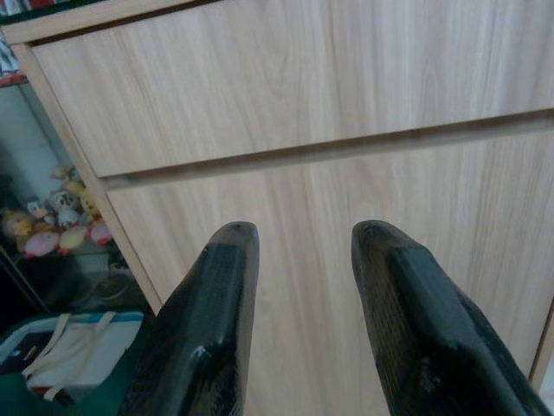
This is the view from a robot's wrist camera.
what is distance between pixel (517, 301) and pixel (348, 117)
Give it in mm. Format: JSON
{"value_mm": 338}
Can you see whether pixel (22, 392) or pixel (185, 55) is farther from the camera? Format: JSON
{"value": "pixel (22, 392)"}
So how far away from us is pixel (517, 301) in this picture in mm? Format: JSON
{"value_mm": 452}
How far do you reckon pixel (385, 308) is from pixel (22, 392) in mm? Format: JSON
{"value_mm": 980}
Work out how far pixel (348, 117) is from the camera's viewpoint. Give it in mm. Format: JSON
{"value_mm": 346}
